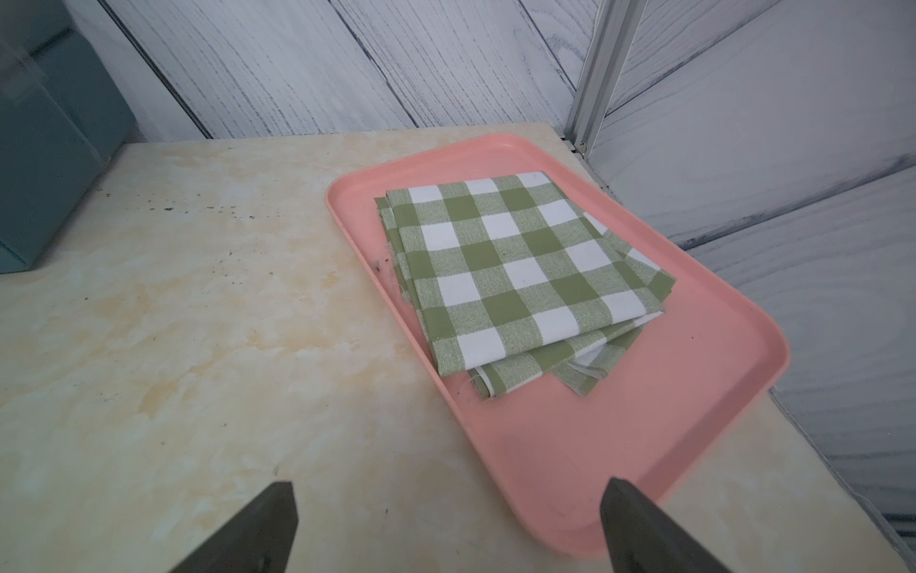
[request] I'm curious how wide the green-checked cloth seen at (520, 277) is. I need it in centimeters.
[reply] 14.6cm
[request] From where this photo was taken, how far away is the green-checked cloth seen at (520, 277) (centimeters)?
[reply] 21.6cm
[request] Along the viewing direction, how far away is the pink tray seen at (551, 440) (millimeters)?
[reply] 166mm
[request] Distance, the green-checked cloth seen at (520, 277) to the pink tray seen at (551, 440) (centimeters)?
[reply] 9.6cm
